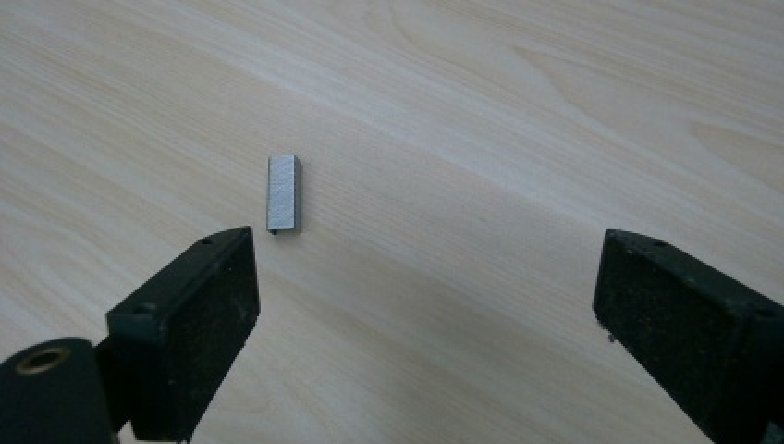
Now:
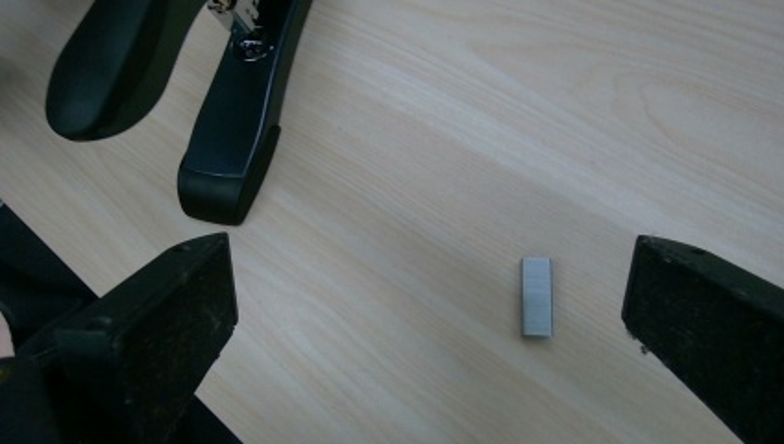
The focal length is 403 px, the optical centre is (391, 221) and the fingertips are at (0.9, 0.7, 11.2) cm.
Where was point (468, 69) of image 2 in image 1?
out of view
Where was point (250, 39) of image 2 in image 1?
out of view
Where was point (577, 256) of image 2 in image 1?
[330, 156]
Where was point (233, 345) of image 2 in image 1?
out of view
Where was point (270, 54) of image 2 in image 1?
out of view
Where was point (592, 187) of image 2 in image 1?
[345, 92]
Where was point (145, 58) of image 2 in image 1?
out of view
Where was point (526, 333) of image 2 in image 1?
[270, 229]
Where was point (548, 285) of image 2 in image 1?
[292, 182]
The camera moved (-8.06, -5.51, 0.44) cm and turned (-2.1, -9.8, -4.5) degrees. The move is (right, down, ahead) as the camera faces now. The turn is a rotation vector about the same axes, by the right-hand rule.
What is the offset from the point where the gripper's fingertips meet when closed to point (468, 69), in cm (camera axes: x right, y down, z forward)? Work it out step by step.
In image 1: out of view, so can't triangulate
Estimated depth ≈ 22.3 cm
Right of the camera = (x - centre x) × depth / focal length = (468 - 391) × 22.3 / 403 = 4.3 cm
Down from the camera = (y - centre y) × depth / focal length = (69 - 221) × 22.3 / 403 = -8.4 cm
Offset = (right, down, depth) - fingertips = (4.3, -8.4, 22.3) - (0.9, 0.7, 11.2) = (3.4, -9.1, 11.1) cm
Is that point where the fingertips would close? no
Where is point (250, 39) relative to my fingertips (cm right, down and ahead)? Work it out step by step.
In image 1: out of view, so can't triangulate
Estimated depth ≈ 23.5 cm
Right of the camera = (x - centre x) × depth / focal length = (250 - 391) × 23.5 / 403 = -8.2 cm
Down from the camera = (y - centre y) × depth / focal length = (39 - 221) × 23.5 / 403 = -10.6 cm
Offset = (right, down, depth) - fingertips = (-8.2, -10.6, 23.5) - (0.9, 0.7, 11.2) = (-9.1, -11.3, 12.3) cm
Is that point where the fingertips would close? no
